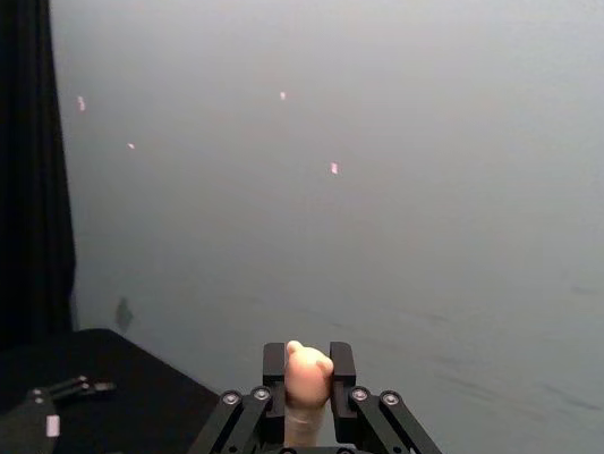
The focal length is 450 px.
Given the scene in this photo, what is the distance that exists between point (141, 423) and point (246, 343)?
177 mm

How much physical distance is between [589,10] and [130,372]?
75.7 cm

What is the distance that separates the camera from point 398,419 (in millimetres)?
130

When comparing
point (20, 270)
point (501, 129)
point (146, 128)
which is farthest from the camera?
point (20, 270)

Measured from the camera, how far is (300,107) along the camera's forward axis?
52.3 centimetres

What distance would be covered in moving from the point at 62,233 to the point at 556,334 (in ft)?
3.00

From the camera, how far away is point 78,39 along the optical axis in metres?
0.83

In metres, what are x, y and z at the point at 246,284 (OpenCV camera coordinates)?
(-0.078, 0.079, 0.622)

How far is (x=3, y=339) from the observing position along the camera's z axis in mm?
923

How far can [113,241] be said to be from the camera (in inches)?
33.09

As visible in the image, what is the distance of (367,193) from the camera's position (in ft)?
1.58

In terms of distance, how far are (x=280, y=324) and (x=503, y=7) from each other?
42.8 centimetres

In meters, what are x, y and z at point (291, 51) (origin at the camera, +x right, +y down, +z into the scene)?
(-0.012, -0.207, 0.521)

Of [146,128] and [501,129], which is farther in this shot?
[146,128]

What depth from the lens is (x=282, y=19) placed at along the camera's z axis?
52.1cm

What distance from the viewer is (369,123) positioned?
46.9 centimetres

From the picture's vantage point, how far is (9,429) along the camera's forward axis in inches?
14.67

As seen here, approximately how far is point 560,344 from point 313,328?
0.878 ft

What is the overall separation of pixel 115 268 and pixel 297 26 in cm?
58.3

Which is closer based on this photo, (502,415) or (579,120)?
(579,120)

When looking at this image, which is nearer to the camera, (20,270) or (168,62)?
(168,62)

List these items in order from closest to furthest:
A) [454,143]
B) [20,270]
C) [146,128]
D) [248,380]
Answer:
[454,143] < [248,380] < [146,128] < [20,270]

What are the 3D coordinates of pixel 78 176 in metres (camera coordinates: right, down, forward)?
(-0.461, -0.104, 0.899)
